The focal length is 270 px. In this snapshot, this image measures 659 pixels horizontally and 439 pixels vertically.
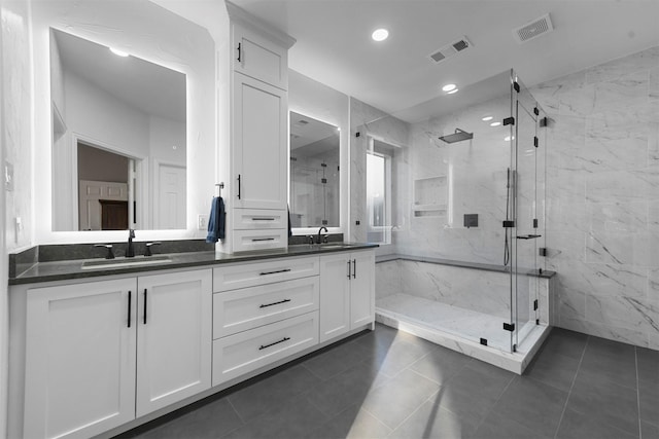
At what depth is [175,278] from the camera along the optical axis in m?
1.55

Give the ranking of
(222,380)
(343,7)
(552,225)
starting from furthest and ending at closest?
(552,225) > (343,7) > (222,380)

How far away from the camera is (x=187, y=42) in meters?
2.20

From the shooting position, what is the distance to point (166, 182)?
2.11m

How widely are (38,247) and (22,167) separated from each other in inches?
19.3

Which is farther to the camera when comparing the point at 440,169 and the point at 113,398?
the point at 440,169

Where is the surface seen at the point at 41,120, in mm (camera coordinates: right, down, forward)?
(-1727, -593, 1633)

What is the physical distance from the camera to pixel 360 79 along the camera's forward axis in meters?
3.07

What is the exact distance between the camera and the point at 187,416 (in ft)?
5.14

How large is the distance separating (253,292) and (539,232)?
9.82 feet

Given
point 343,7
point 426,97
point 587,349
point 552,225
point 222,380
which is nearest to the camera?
point 222,380

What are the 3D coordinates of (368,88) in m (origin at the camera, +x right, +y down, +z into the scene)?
(0.47, -1.58, 3.29)

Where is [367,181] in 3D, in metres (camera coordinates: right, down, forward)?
(0.51, -0.51, 3.67)

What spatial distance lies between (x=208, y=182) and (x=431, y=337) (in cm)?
243

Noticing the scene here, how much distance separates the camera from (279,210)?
241 centimetres

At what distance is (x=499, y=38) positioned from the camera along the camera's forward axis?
236 centimetres

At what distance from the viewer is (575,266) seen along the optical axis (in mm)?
2836

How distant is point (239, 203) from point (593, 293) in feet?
11.6

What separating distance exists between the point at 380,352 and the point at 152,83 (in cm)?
284

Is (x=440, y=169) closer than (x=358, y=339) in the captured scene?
No

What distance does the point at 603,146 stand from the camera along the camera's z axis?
2.68 meters

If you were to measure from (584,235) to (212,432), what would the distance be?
143 inches
